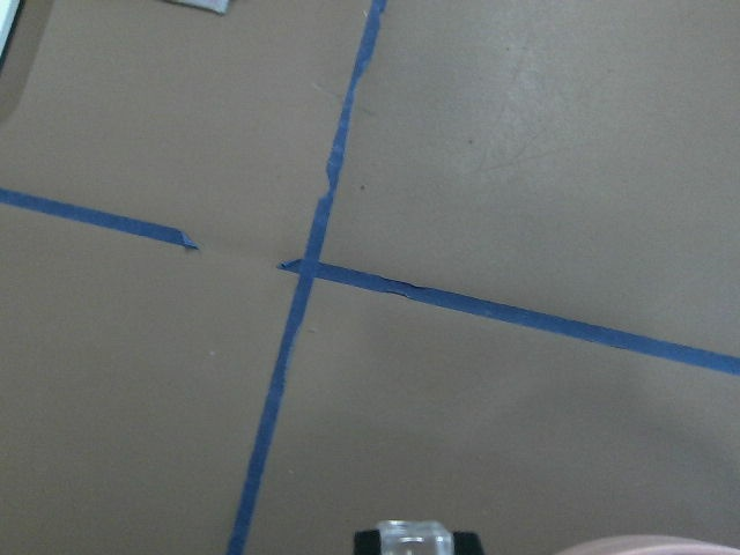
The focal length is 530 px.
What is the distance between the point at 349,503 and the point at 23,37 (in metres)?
0.387

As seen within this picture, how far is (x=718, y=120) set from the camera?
0.330 meters

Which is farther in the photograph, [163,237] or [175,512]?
[163,237]

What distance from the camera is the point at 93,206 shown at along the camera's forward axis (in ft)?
1.158

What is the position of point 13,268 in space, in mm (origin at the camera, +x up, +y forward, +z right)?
(5, 351, -236)

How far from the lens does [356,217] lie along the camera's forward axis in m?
0.338

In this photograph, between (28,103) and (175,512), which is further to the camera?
(28,103)

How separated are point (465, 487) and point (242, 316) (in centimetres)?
16.8

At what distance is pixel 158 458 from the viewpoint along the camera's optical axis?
0.325m

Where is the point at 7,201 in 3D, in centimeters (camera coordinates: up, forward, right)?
(5.0, 35.8, -24.4)

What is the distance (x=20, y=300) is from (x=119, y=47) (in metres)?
0.183

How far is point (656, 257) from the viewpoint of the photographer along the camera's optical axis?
0.320m

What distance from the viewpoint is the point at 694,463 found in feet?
0.990

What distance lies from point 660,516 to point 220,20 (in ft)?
1.358

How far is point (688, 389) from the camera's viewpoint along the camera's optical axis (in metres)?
0.308

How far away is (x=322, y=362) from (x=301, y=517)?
9.1cm

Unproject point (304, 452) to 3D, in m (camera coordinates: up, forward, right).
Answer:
(-0.106, 0.320, -0.040)

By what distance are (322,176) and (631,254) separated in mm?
197

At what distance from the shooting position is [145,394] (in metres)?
0.332

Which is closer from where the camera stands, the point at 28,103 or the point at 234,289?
the point at 234,289

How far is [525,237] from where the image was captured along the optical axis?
328 millimetres
